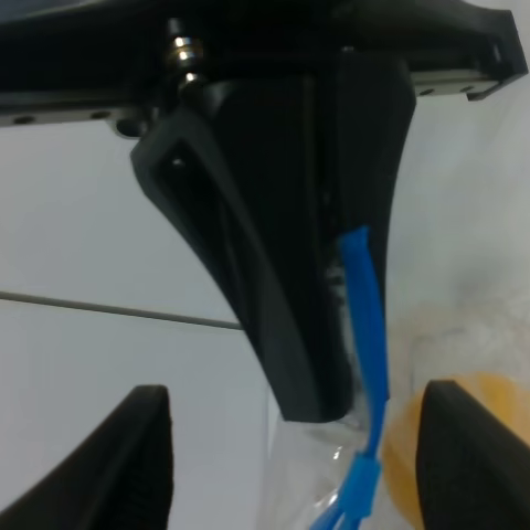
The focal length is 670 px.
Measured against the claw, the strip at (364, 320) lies right.
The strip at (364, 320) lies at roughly 11.8 centimeters from the camera.
